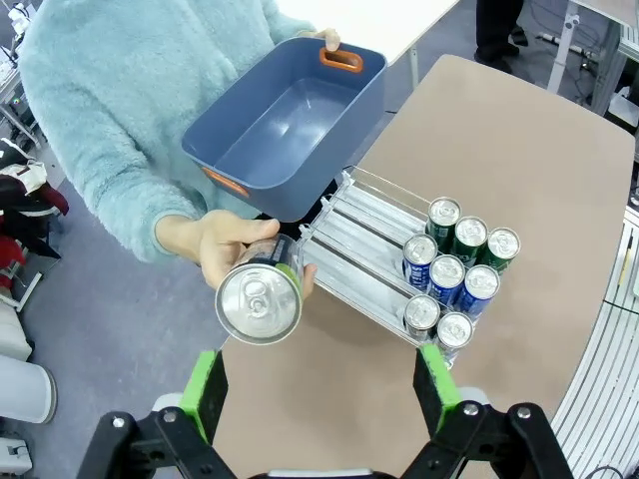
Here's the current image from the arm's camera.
Tell me if the point at (x=77, y=434) is nearer to the camera than 1200 millimetres. (yes/no) No.
Who's farther from the camera here, the point at (x=445, y=111) or the point at (x=133, y=147)? Tell me briefly. The more distant is the point at (x=445, y=111).
Distance between the point at (x=190, y=137) and the point at (x=65, y=403) please
Tell me briefly. roughly 2106 millimetres
Between the point at (x=339, y=260) and the point at (x=65, y=403), what's closest to the camera? Tell me briefly. That would be the point at (x=339, y=260).
Tell me: the point at (x=190, y=137) or the point at (x=359, y=227), which is nearer the camera? Tell me briefly. The point at (x=190, y=137), by the look of it.
